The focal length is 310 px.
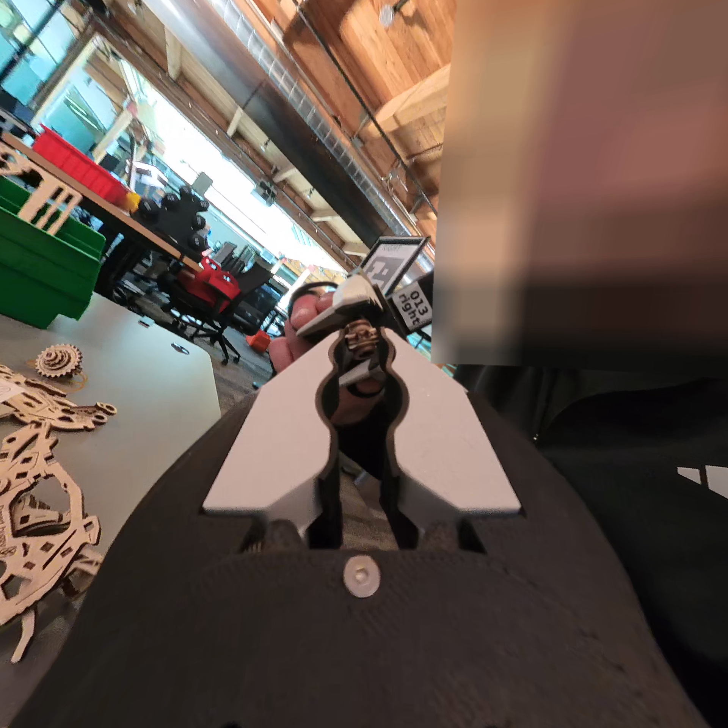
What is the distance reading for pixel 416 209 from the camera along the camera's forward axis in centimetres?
446.5

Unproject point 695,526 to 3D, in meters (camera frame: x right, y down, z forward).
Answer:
(0.163, 0.080, 0.150)

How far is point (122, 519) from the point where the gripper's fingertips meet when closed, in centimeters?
21.7

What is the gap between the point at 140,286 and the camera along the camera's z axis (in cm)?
380.9

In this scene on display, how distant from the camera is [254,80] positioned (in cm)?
337.1

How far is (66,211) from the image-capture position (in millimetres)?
449

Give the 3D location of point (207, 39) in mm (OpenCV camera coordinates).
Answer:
(-1589, -3292, 3096)

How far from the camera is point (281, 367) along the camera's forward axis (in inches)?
9.13

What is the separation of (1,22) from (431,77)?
5.933 meters

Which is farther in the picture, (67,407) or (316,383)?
(67,407)

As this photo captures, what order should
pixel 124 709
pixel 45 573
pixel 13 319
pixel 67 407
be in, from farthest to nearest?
1. pixel 13 319
2. pixel 67 407
3. pixel 45 573
4. pixel 124 709

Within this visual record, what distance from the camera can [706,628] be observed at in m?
0.134

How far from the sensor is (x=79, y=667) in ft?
0.142

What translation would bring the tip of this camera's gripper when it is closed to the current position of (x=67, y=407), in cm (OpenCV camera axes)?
(-25.5, 5.2, 11.1)

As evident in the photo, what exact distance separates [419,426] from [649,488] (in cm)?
18.0

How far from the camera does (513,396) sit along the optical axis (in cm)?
29.2

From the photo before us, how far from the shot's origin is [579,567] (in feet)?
0.176

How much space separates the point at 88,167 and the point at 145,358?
1371 mm

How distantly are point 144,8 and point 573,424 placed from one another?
25.702 feet

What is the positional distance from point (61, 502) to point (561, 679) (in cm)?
27.3

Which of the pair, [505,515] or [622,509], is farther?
[622,509]

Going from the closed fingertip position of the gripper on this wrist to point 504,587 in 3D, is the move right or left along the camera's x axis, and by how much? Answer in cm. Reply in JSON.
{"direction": "right", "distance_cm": 2.2}

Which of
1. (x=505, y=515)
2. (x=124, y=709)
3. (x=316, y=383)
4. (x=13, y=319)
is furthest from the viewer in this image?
(x=13, y=319)

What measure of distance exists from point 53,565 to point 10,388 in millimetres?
157

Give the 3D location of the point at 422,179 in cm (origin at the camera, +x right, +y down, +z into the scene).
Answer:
(80.9, -256.9, 424.6)

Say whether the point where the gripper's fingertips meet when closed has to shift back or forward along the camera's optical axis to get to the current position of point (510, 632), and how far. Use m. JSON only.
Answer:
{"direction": "back", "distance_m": 0.108}
